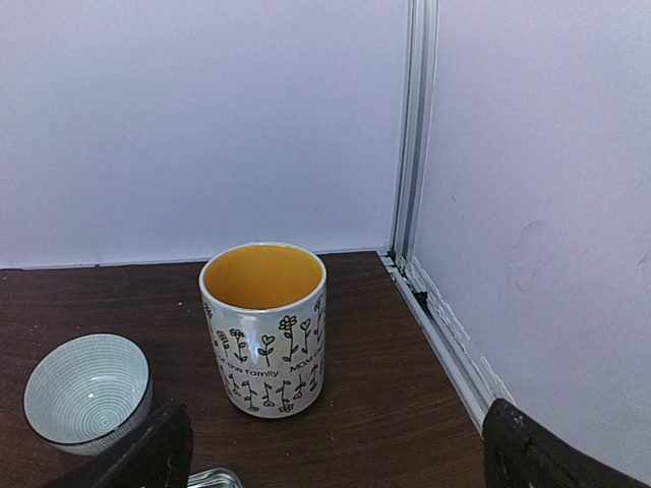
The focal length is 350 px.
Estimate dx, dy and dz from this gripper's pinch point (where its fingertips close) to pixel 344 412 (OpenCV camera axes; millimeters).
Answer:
(10, 87, 172)

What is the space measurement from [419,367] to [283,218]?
286 millimetres

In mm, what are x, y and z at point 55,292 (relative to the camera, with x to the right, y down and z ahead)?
(-387, 71, 375)

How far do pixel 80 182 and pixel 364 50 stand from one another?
44.3cm

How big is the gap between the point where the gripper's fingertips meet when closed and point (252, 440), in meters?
0.18

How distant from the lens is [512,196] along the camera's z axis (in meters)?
0.29

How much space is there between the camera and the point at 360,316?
0.38m

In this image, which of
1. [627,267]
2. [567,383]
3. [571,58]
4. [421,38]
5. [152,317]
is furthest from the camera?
[421,38]

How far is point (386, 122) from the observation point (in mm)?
458

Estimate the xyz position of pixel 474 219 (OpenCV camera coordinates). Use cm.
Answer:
(16.0, -2.5, 36.0)

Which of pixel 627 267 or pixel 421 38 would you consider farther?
pixel 421 38

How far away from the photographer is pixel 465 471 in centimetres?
20.8

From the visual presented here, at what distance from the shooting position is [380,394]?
0.922ft

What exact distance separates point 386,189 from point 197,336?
0.33 meters

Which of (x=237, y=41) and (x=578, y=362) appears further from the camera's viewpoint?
(x=237, y=41)

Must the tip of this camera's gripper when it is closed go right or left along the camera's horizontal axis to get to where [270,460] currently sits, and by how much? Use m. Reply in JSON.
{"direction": "left", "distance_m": 0.047}

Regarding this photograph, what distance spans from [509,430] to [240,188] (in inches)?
17.46

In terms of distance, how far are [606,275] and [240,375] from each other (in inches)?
10.72

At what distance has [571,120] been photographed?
0.21m

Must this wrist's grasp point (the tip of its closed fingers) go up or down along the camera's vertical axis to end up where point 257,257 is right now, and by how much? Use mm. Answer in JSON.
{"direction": "up", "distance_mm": 42}

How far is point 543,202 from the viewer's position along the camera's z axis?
255 millimetres

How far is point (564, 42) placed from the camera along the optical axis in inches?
7.78

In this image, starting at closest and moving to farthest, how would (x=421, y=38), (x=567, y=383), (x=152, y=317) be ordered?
(x=567, y=383) < (x=152, y=317) < (x=421, y=38)

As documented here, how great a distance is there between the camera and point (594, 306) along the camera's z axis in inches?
7.95

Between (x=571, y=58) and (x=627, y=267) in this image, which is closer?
(x=627, y=267)

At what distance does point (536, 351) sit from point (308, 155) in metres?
0.36

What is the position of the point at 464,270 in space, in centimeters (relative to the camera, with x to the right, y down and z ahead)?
(15.9, 3.4, 38.9)
